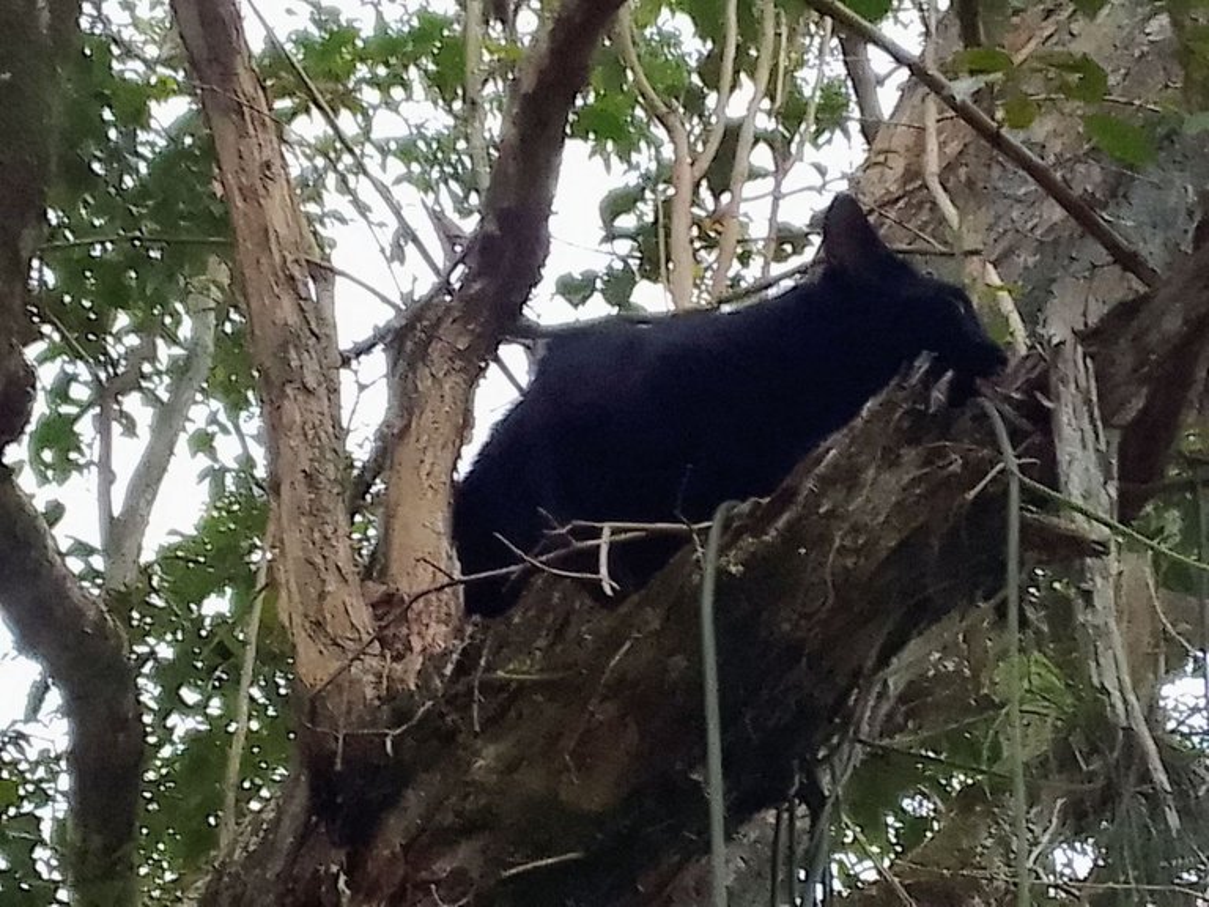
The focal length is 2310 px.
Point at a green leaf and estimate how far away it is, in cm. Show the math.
Pixel: (1120, 139)
Opposite edges: (1083, 118), (1153, 159)
Size in pixels = sqrt((1153 - 1083)^2 + (159 - 118)^2) = 81 px
Real size ≈ 5.3 cm
Depth = focal length * real size / size in pixels = 2310 * 5.3 / 81 = 151.1 cm
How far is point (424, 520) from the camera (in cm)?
178.1
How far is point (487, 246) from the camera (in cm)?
184.4
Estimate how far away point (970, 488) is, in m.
1.527
